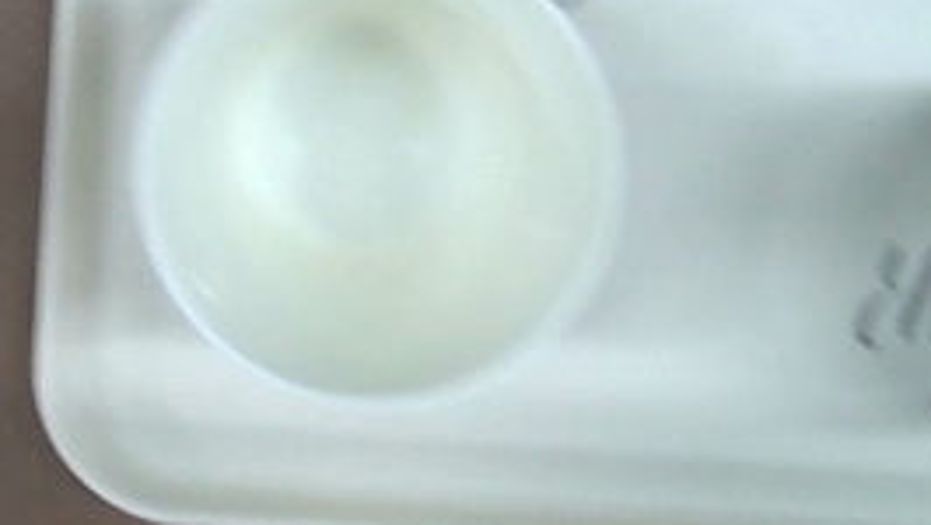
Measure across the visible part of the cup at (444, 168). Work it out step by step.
Actual size ≈ 7.6 cm
Edge pixels: (134, 168), (621, 168)
Size in pixels = 621 − 134 = 487 px
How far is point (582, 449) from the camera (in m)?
0.302
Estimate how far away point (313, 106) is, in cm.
29.5
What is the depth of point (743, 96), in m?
0.296
